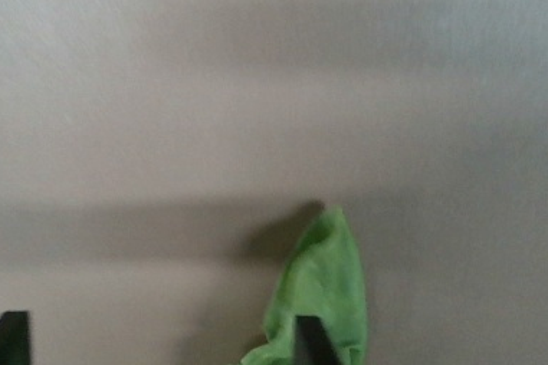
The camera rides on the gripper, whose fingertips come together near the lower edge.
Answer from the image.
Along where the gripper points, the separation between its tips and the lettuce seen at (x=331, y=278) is 4.7 cm.
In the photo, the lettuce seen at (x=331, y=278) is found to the right of the gripper.
